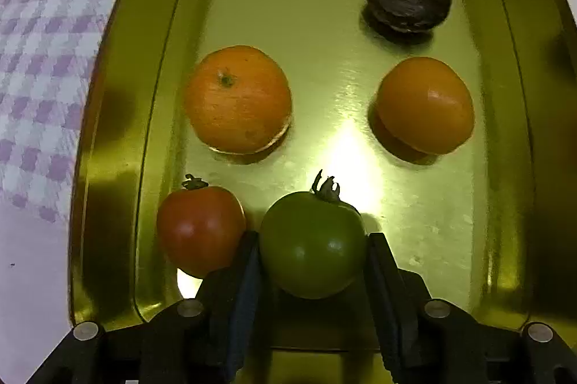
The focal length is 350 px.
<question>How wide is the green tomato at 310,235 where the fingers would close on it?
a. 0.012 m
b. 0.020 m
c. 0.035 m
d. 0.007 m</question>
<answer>c.</answer>
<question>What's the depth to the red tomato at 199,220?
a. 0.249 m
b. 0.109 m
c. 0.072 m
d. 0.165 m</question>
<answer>b.</answer>
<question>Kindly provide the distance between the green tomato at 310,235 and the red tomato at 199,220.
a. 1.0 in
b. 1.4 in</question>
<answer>b.</answer>
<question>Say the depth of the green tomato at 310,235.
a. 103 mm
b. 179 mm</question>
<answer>a.</answer>
